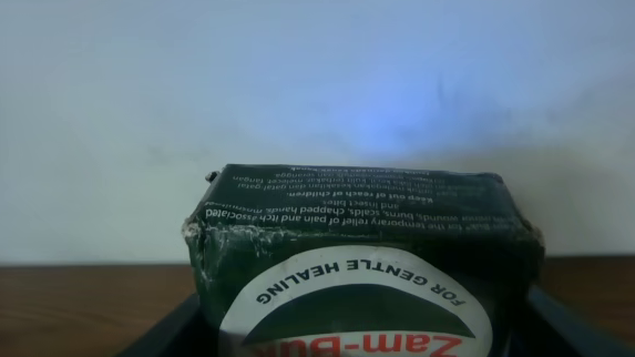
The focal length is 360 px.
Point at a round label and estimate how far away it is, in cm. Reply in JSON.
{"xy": [352, 303], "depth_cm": 6.7}
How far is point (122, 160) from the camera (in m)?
0.27
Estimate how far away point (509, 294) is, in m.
0.07
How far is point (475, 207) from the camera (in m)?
0.07
